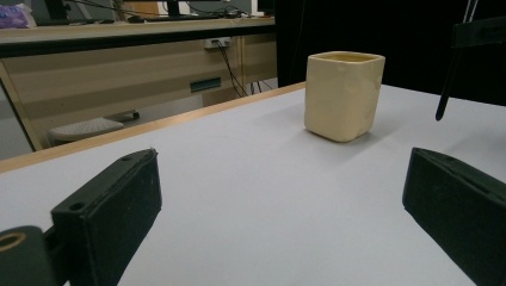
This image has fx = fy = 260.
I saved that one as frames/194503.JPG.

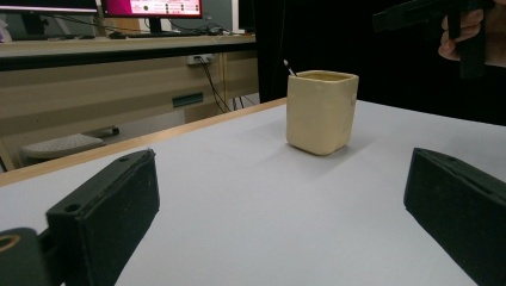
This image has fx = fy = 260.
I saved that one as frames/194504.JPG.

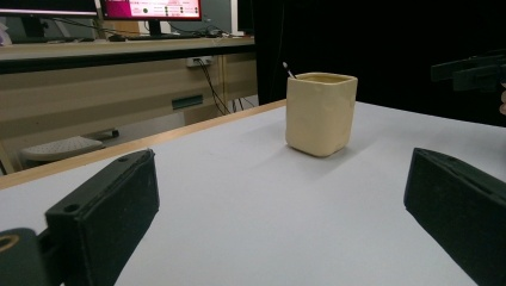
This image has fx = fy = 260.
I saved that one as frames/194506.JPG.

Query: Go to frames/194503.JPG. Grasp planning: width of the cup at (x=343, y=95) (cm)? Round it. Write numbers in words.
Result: ten centimetres
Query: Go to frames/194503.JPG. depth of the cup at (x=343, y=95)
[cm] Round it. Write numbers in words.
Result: thirty-two centimetres
